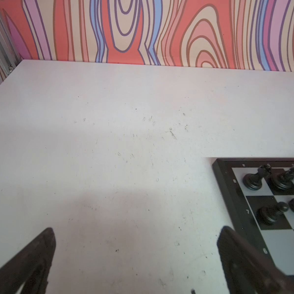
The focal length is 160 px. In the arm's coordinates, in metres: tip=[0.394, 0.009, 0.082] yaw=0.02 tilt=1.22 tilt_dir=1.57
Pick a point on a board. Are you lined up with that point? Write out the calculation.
Board: at (280, 244)
Where the gripper would land if lowered straight down: (128, 265)
Gap right in the picture ≈ 0.134 m
Gap up in the picture ≈ 0.010 m
Picture right, in the arm's axes = (cos(yaw), sin(yaw)) = (cos(0.02), sin(0.02)) = (1.000, 0.020)
Picture up, in the arm's axes = (-sin(yaw), cos(yaw)) = (-0.020, 1.000)
Move = gap right × picture right + gap up × picture up = 0.134 × (1.000, 0.020) + 0.010 × (-0.020, 1.000) = (0.134, 0.013) m
Target = tip + move = (0.394, 0.009) + (0.134, 0.013) = (0.528, 0.022) m
Length of the move = √(0.134² + 0.013²) = 0.135 m
Lined up (within 0.02 m)? 0.135 ≥ 0.02, so no
